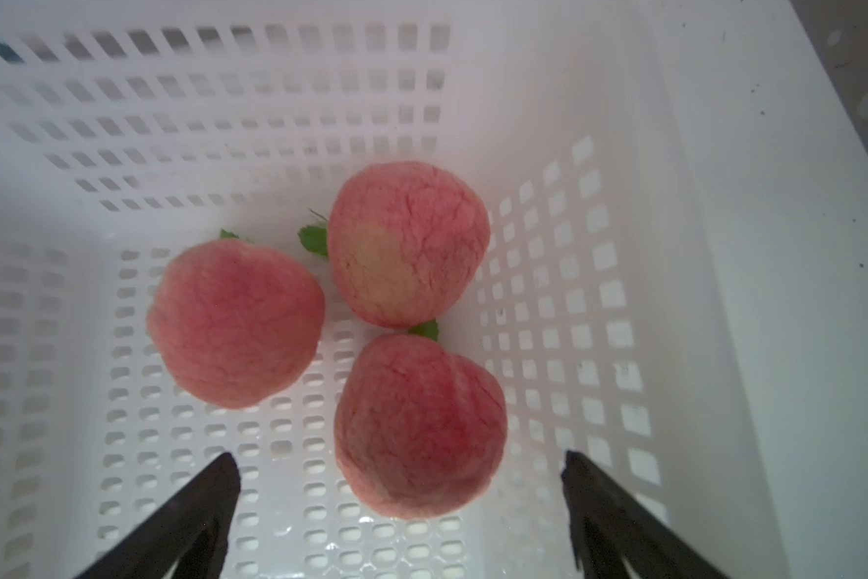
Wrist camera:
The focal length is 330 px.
Is the basket at [132, 119]'s pixel x-coordinate greater than half the image width? -> no
To blur out the part of the basket at [132, 119] for privacy, which half of the image can stay sharp, right or left? -> right
